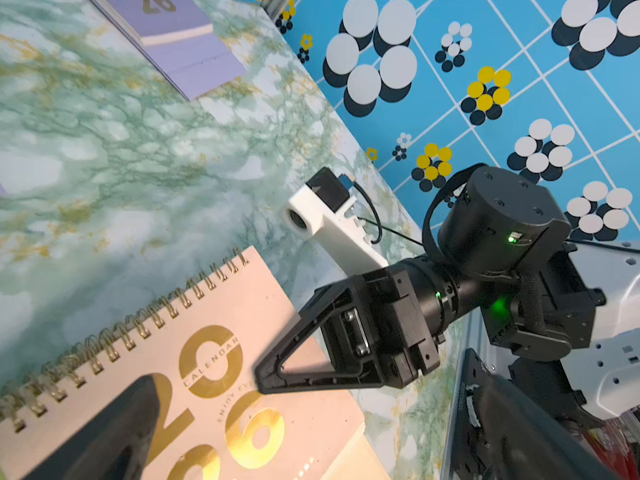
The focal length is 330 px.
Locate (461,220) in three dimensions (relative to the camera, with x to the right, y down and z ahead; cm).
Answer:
(10.0, -1.4, 23.7)

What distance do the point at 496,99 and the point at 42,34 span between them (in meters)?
0.68

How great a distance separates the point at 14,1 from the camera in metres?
0.28

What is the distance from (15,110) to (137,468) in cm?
28.7

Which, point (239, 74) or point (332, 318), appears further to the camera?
point (239, 74)

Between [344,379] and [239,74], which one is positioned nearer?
[344,379]

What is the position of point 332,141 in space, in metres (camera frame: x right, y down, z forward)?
(0.023, -0.174, 0.603)

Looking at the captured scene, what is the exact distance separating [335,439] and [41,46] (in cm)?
39.2

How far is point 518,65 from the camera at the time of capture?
57.8 centimetres

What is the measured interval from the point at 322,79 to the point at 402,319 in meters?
0.67

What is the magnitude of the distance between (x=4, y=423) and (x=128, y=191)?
17.5 cm

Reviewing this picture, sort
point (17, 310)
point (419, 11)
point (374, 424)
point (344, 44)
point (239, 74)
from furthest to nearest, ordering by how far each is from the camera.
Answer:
point (344, 44) > point (419, 11) > point (239, 74) > point (374, 424) > point (17, 310)

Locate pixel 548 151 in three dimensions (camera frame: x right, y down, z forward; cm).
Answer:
(42.0, -15.5, 60.8)

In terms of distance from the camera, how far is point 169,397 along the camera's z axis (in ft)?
0.61

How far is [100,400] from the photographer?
0.17m

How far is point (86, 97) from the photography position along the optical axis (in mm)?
291

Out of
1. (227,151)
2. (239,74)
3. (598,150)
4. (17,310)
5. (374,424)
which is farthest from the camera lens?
(598,150)

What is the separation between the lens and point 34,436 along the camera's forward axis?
0.522 ft

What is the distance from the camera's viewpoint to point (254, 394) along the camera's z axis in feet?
0.68

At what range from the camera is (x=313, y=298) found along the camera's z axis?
9.98 inches

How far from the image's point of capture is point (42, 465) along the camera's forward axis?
65 mm

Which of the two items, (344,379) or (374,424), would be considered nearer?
(344,379)

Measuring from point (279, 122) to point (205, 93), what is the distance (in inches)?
5.04
